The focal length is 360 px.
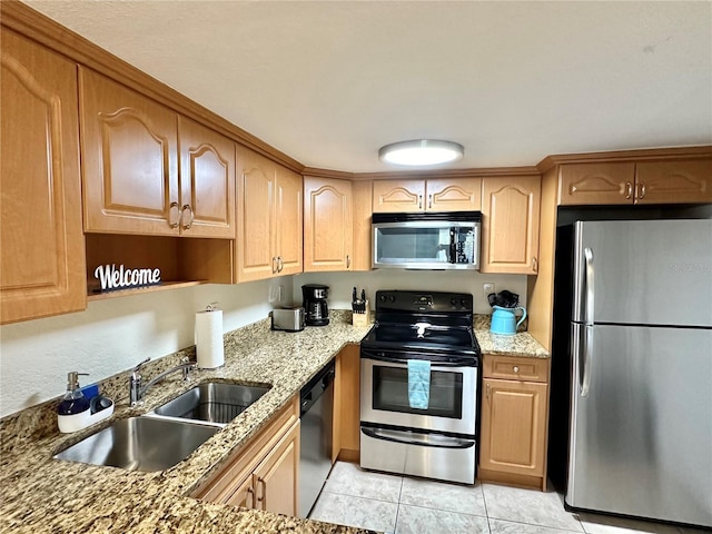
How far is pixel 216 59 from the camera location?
3.64ft

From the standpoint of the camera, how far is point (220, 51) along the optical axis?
1.07 meters

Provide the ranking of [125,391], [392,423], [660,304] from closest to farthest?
[125,391]
[660,304]
[392,423]

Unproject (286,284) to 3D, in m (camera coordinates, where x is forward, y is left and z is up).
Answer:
(3.12, 0.60, -0.15)

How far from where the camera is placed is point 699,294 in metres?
1.86

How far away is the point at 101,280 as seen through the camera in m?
1.28

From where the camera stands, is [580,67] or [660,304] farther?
[660,304]

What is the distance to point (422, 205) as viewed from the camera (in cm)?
264

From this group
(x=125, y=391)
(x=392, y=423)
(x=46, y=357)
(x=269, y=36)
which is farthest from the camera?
(x=392, y=423)

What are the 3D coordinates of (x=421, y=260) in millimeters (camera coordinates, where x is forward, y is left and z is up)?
(2570, -460, 43)

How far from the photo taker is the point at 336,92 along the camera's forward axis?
133cm

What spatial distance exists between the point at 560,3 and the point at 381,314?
2.38 meters

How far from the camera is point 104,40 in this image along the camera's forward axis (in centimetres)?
101

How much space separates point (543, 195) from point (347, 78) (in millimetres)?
1777

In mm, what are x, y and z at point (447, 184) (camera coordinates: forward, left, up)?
(2590, -654, 591)

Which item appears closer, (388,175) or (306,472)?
(306,472)

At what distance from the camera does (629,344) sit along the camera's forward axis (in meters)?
1.95

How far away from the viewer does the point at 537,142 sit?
191 cm

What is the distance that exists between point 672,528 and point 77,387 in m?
3.03

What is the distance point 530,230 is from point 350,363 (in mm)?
1526

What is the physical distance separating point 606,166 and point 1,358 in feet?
9.46

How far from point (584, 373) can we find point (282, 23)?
2.18 meters

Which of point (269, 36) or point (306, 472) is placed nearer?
point (269, 36)
